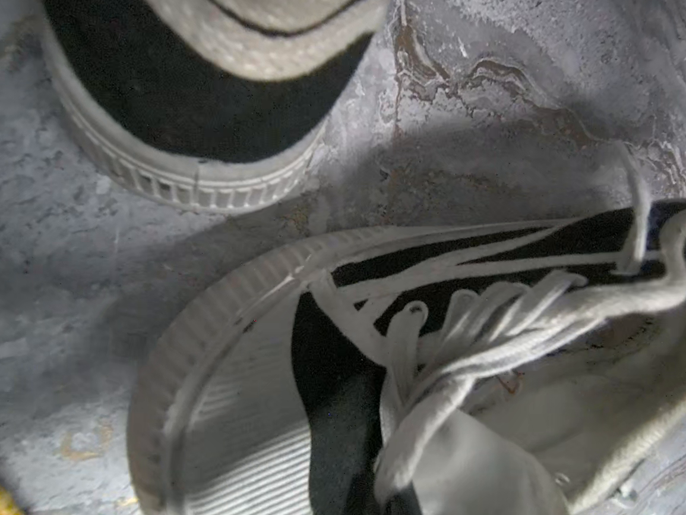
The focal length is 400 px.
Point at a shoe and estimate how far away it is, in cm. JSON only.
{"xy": [202, 62], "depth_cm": 7.2}
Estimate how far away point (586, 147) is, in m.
0.208
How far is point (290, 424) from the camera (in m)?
0.116
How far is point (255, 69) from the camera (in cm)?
7.5
